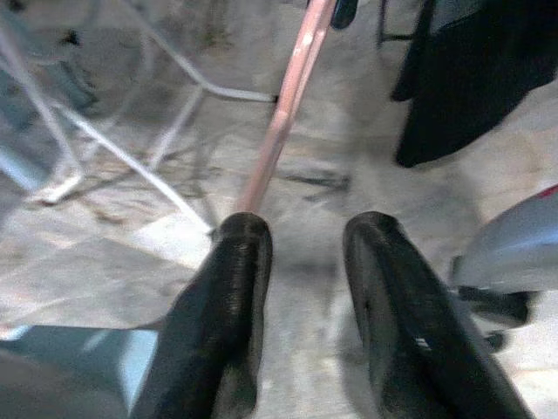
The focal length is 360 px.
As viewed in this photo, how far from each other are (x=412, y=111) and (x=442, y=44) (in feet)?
0.546

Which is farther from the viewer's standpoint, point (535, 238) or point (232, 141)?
point (232, 141)

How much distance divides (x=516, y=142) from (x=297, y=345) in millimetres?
769

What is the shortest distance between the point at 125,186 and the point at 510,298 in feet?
3.304

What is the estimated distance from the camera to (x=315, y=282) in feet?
2.752

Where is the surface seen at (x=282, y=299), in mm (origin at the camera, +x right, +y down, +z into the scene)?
(4, 213, 831)

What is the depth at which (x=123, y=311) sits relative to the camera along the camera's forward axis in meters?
0.884

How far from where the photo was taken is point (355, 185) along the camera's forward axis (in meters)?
0.940

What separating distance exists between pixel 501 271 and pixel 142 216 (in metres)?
0.892

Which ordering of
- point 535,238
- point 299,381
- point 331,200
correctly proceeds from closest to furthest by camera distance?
point 535,238, point 299,381, point 331,200

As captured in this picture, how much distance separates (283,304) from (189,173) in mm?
486

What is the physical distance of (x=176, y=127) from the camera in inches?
37.48

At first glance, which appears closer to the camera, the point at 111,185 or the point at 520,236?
the point at 520,236

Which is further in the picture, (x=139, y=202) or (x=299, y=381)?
(x=139, y=202)

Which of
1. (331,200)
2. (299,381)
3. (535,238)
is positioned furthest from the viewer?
(331,200)

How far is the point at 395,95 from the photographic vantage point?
778 millimetres

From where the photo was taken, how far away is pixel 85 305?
0.908 meters

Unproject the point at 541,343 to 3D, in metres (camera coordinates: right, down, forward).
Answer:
(0.520, 0.268, 0.699)

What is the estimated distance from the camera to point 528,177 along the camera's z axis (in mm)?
874

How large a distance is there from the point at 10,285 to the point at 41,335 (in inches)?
20.36

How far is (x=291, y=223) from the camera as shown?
3.013 ft

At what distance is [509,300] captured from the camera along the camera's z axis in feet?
1.317

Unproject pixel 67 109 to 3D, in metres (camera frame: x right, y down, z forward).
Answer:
(-0.463, -0.216, 0.757)
